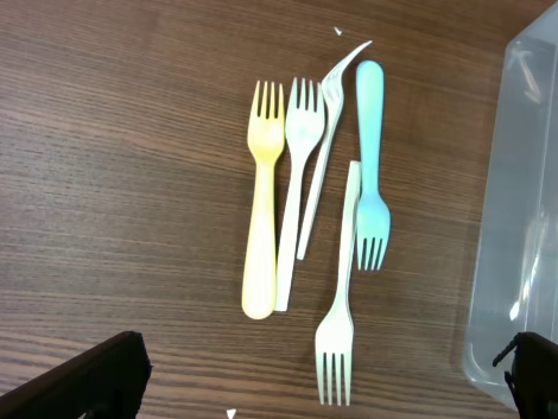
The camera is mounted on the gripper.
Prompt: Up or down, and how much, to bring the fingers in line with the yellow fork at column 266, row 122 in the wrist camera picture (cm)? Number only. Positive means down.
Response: -1.1

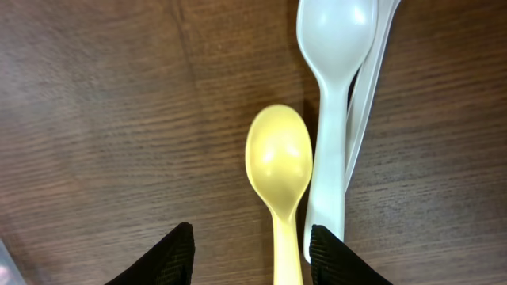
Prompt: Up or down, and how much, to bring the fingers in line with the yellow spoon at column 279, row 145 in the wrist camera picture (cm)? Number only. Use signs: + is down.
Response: -2.2

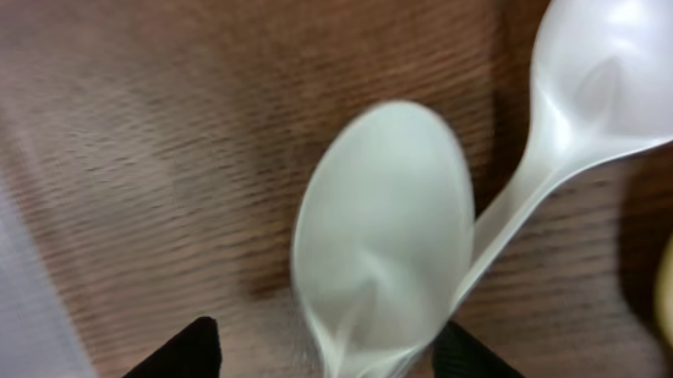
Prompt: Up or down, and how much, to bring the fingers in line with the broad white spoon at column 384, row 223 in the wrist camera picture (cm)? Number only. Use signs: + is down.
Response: -2.7

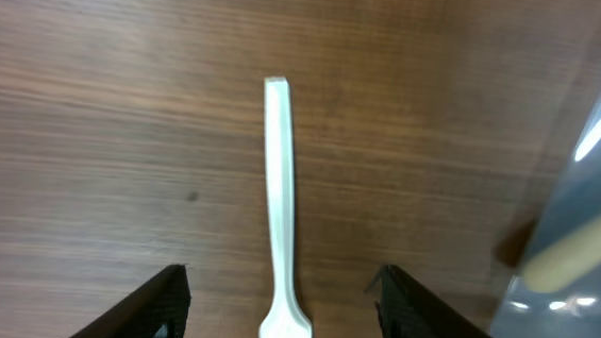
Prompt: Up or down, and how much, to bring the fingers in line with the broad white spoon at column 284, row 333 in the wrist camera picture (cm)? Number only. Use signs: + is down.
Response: 8.5

